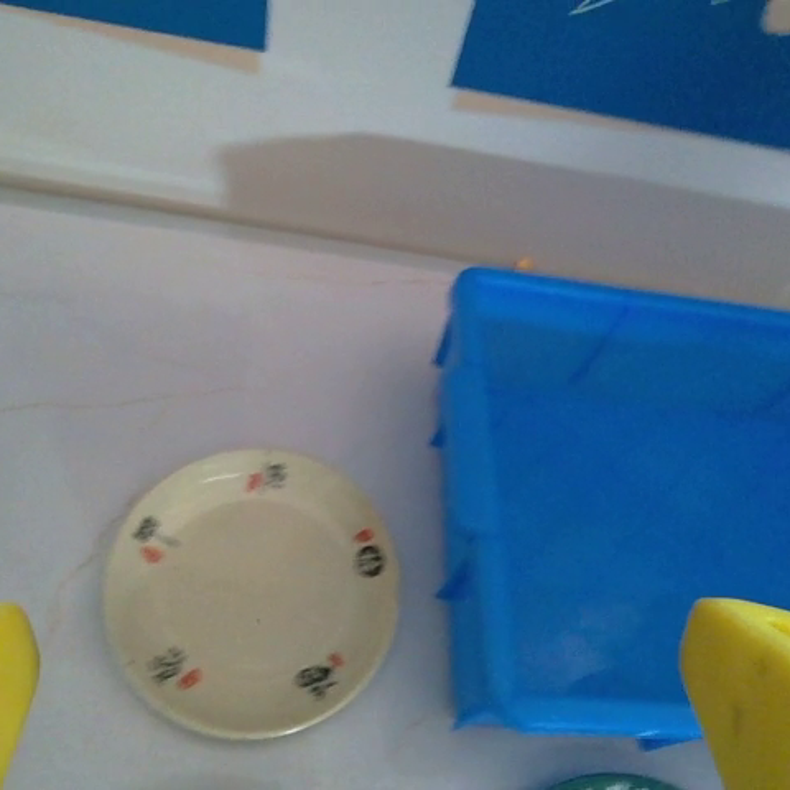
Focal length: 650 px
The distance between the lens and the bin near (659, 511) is 40.8 cm.
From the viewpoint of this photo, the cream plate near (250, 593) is 34.3 cm away.
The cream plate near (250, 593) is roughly 15.2 cm across.
